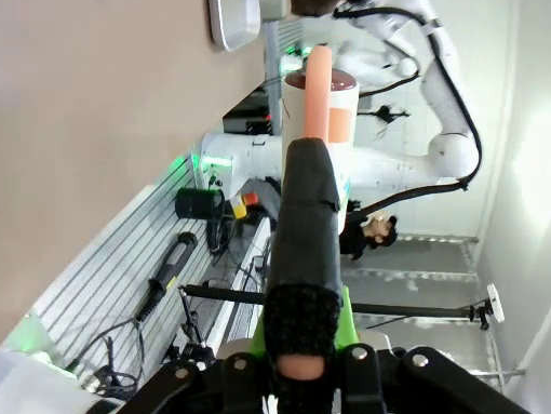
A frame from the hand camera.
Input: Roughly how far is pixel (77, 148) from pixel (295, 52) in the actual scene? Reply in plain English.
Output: Just about 2295 millimetres.
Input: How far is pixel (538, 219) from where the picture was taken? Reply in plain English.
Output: Roughly 2999 millimetres from the viewpoint.
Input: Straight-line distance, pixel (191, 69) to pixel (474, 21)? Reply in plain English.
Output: roughly 3917 millimetres
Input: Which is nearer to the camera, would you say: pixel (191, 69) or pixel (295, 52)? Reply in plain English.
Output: Pixel (191, 69), it seems.
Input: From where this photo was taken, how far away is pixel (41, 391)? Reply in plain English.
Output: 365 millimetres.
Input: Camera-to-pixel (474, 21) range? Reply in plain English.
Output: Approximately 3377 millimetres.
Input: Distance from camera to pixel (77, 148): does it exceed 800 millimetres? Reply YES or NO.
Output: NO.
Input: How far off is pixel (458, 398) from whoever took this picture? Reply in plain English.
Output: Around 82 millimetres.
